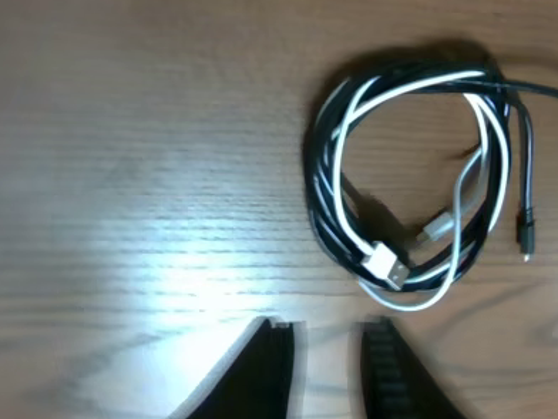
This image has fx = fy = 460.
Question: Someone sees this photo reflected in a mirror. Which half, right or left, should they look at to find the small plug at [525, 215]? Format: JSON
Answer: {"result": "left"}

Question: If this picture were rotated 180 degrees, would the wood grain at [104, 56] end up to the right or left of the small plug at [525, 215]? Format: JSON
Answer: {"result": "right"}

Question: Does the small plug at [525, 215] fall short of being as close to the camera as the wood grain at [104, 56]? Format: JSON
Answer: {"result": "yes"}

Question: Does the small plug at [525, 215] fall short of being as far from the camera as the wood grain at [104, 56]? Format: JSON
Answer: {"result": "no"}

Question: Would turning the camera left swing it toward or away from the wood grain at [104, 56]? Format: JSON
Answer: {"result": "toward"}

